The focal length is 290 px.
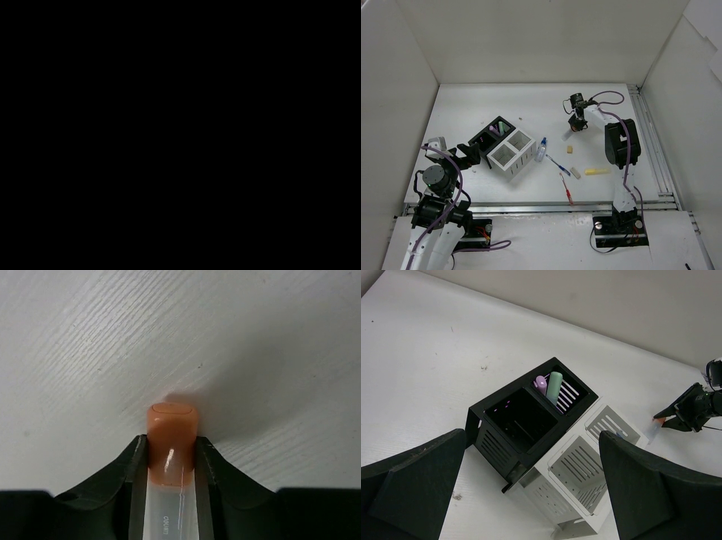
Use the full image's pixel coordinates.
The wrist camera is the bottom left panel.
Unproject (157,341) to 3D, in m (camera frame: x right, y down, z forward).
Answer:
(-0.011, -0.030, 0.135)

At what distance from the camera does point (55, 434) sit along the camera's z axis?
0.169 m

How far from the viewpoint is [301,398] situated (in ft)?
0.436

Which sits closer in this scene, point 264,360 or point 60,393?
point 264,360

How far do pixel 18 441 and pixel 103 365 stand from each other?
8.1 cm

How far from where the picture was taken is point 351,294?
11.3 cm

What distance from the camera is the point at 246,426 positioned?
143mm

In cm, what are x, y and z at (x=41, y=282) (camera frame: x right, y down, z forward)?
(-6.6, -5.8, 13.5)

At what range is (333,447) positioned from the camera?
139mm

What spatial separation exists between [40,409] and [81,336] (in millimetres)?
52

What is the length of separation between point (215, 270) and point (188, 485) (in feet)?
0.328

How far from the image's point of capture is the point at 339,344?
0.121 m

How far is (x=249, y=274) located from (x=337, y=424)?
7.7cm

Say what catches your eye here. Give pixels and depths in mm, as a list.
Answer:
- orange-capped highlighter [172,433]: 135 mm

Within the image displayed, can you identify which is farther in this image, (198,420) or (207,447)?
(198,420)

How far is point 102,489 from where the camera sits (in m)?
0.080

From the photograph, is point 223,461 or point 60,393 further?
point 60,393

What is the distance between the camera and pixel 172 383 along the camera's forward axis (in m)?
0.142
